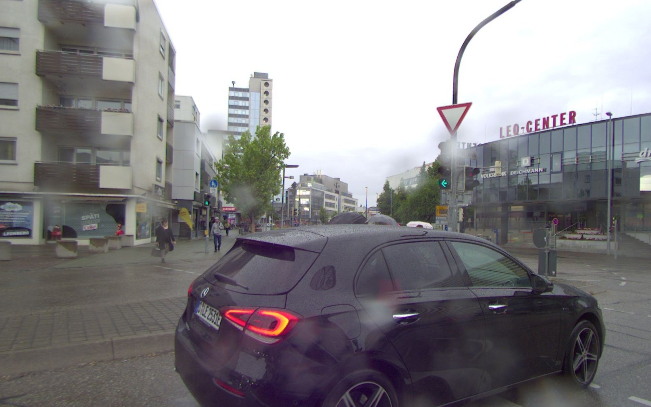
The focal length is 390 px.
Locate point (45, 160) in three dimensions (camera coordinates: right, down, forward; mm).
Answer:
(-15171, -2234, 20688)

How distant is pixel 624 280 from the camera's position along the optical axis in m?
13.3

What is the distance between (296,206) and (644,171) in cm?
3073

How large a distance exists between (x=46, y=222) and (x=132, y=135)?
6.46m

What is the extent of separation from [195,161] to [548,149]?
35.0m

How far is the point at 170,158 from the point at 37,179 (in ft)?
37.9

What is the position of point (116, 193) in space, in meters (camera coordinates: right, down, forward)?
(-11.25, -0.48, 20.64)

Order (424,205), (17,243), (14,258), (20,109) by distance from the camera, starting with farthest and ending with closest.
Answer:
(424,205)
(20,109)
(17,243)
(14,258)

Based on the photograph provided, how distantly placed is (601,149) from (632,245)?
9133 millimetres

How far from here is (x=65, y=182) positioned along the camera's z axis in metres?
19.9

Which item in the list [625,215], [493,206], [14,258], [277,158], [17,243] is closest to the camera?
[14,258]

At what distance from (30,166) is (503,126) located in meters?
22.3

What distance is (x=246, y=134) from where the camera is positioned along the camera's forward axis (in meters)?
32.2

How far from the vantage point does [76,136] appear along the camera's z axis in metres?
21.8

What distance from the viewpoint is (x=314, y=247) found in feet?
7.89

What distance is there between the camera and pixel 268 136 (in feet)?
99.6

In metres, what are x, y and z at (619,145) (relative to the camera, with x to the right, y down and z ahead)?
(26.62, -4.98, 36.69)

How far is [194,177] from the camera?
33782mm

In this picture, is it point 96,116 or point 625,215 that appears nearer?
point 96,116

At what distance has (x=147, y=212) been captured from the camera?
78.9 ft

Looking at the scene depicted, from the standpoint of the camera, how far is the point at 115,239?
17989 millimetres

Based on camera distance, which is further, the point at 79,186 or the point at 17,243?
the point at 79,186

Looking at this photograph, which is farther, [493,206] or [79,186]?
[493,206]
